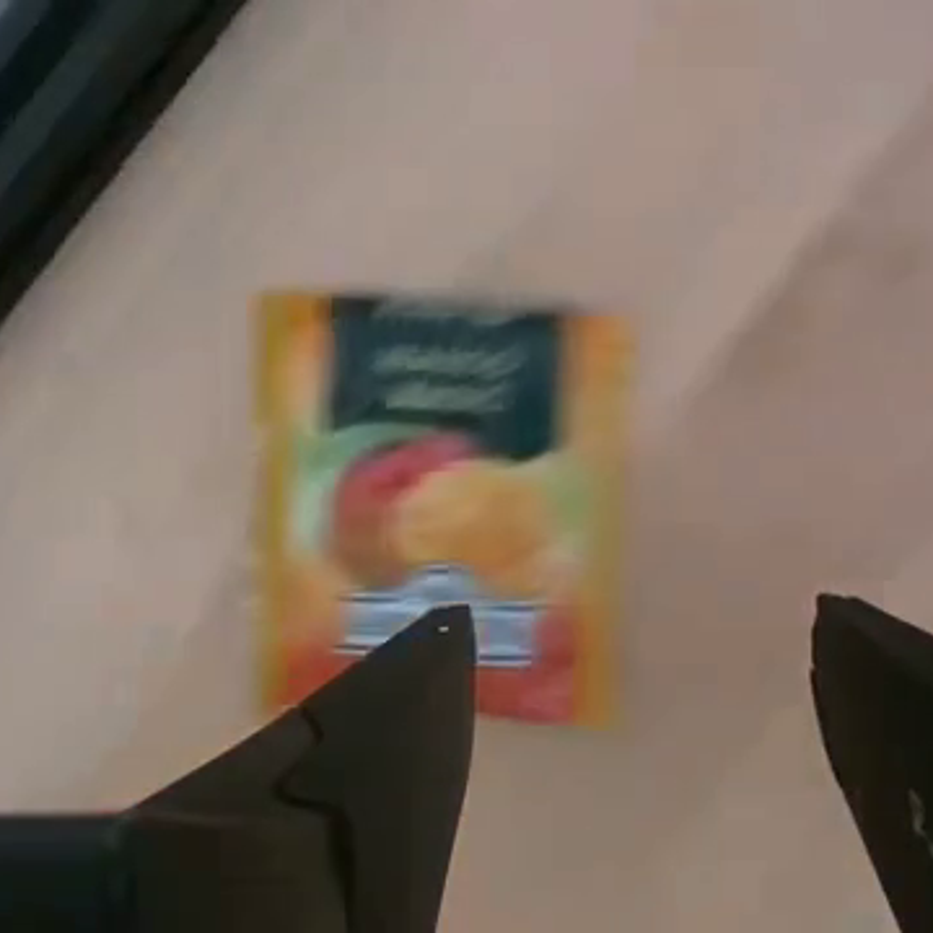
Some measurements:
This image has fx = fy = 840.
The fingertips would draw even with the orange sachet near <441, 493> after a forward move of 3.6 centimeters.
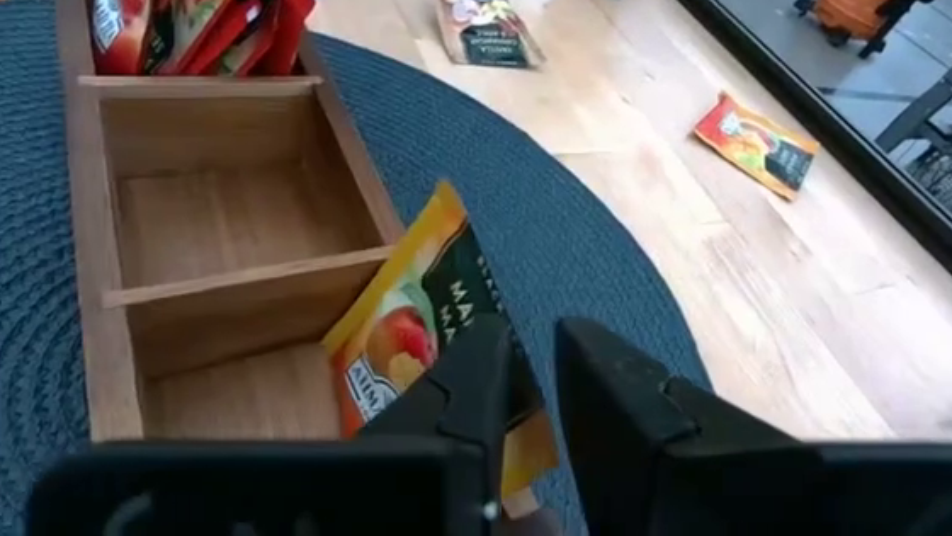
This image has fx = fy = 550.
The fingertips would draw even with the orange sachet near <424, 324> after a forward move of 1.9 centimeters.
